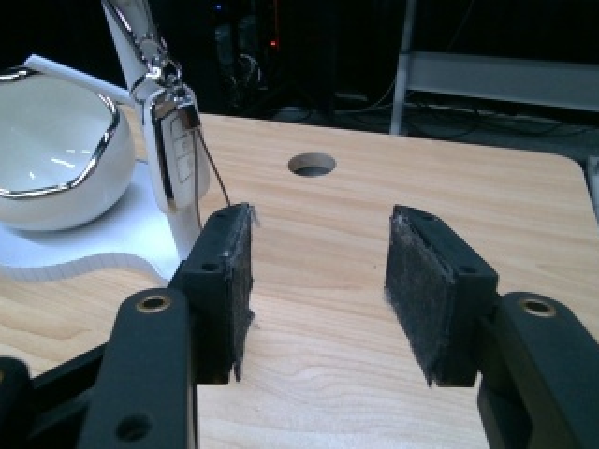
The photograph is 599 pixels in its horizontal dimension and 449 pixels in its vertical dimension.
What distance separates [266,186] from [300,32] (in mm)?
1486

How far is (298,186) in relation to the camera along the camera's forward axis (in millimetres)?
391

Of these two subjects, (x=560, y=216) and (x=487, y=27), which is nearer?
(x=560, y=216)

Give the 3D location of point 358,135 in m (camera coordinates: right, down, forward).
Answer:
(0.067, -0.102, 0.467)

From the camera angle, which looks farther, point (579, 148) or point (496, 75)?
point (579, 148)

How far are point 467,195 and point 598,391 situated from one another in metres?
0.338

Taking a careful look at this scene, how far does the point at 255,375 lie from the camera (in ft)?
0.782

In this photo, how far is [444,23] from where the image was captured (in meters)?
1.606

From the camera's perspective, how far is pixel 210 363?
0.252ft

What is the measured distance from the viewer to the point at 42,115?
0.339 meters

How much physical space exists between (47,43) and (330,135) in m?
1.200

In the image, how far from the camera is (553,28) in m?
1.504

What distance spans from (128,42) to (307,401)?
0.209 meters

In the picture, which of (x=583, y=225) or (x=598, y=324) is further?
(x=583, y=225)

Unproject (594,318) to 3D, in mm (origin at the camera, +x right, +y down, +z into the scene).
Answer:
(185, 59, 259)

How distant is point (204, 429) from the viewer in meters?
0.215

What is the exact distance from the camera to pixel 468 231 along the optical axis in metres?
0.330

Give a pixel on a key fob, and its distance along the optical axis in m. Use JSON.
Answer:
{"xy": [175, 159], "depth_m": 0.220}
